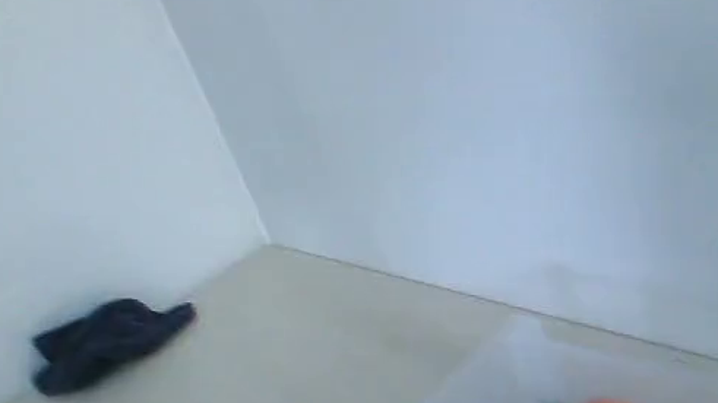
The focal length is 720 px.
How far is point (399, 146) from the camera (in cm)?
64.2
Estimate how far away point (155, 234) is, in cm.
94.1
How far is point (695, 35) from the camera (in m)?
0.39
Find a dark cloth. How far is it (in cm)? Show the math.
Pixel: (123, 330)
Endpoints: (39, 372), (186, 304)
Apparent size = √((186 - 39)² + (372 - 304)²) = 162 px
Physical size ≈ 19.3 cm
Depth = focal length × physical size / apparent size = 720 × 19.3 / 162 = 85.8 cm
